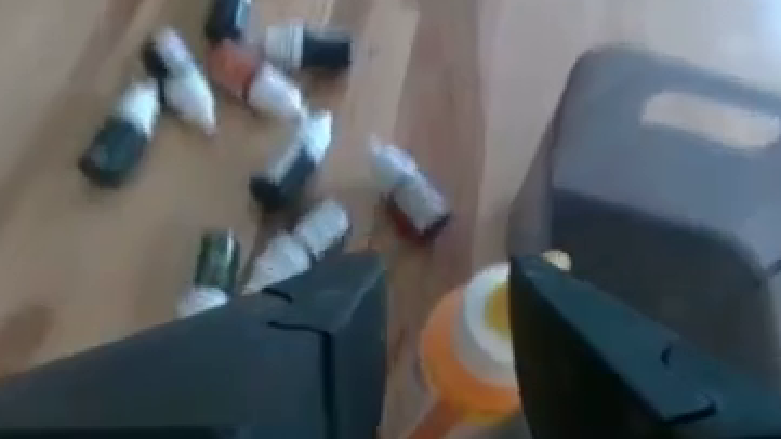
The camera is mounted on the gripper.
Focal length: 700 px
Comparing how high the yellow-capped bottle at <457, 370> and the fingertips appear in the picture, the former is lower.
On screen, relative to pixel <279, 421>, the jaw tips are higher.
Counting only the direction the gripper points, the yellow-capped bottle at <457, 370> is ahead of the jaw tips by 47 mm.
